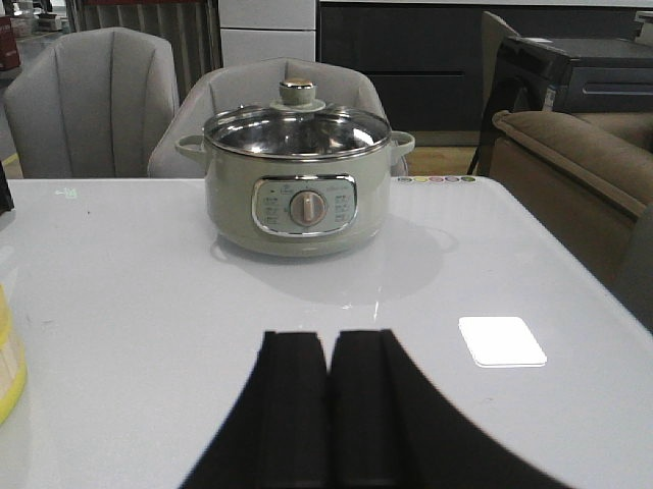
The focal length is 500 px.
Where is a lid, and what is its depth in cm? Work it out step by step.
Pixel: (337, 131)
Edges: (204, 135), (390, 130)
Apparent size = √((390 − 204)² + (135 − 130)²) = 186 px
True size ≈ 23.2 cm
Distance from the camera = focal length × true size ÷ apparent size = 500 × 23.2 ÷ 186 = 62.4 cm
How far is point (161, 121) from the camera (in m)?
1.334
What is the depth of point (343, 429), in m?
0.089
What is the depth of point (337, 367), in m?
0.106
